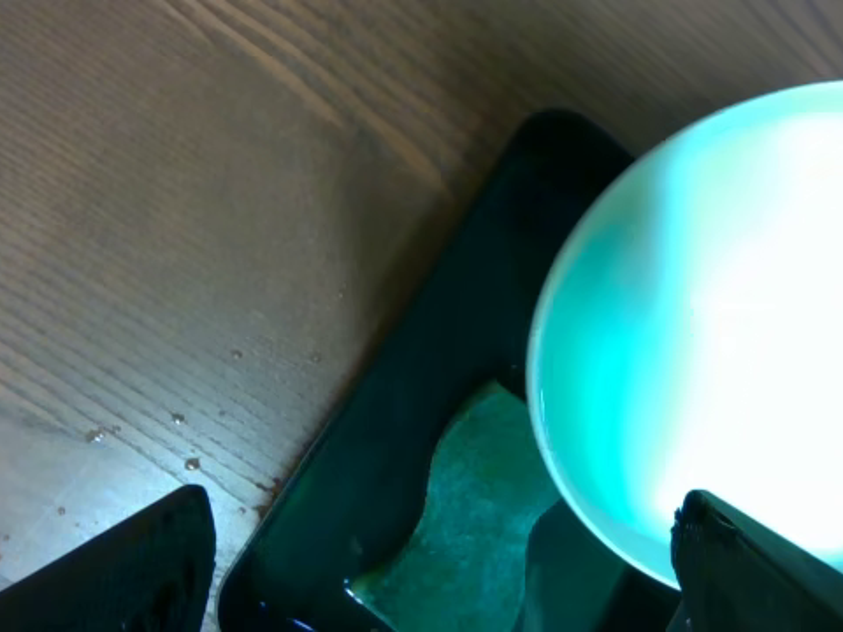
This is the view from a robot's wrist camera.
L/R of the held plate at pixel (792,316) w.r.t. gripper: right
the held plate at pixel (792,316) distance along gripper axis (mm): 109
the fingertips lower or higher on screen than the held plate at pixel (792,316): lower
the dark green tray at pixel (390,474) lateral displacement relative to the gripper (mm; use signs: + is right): -25
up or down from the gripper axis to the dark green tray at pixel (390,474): down
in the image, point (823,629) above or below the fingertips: below
